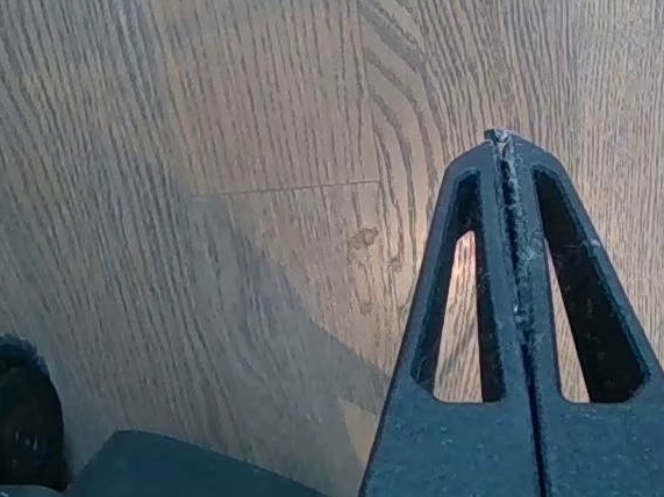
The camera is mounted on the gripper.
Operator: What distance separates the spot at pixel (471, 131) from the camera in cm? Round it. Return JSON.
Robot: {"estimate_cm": 45}
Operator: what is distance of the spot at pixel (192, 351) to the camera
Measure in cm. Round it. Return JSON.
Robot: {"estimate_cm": 56}
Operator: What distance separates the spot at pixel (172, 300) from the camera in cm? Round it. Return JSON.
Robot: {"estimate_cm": 54}
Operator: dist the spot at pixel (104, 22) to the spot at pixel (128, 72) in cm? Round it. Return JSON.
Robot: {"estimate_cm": 3}
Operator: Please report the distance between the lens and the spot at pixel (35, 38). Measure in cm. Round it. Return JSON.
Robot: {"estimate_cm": 46}
